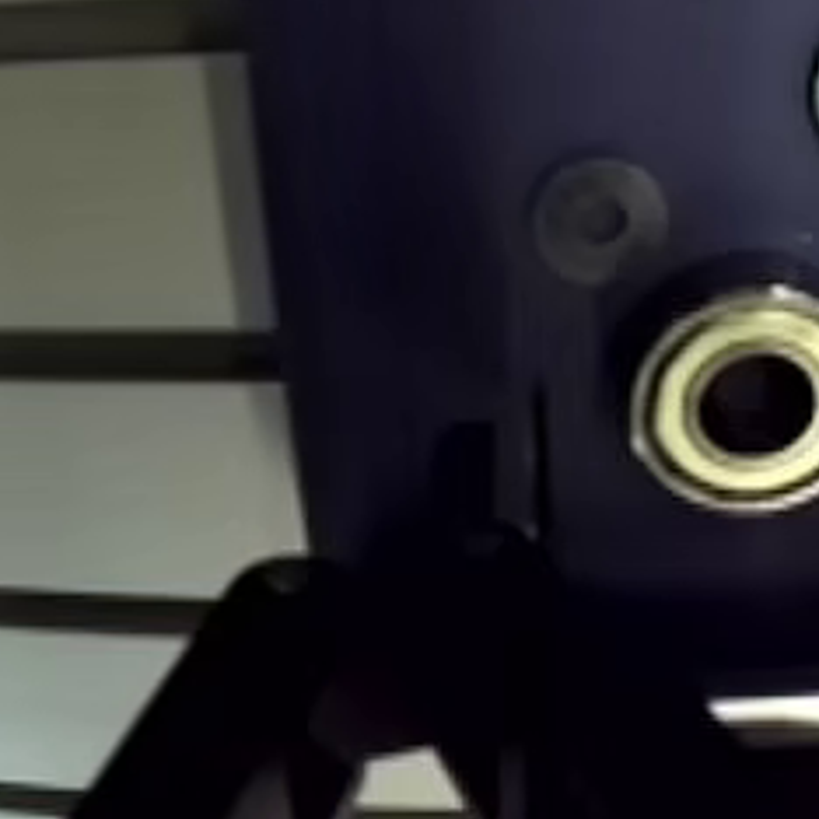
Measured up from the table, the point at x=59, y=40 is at 0 cm.
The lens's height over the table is 17 cm.
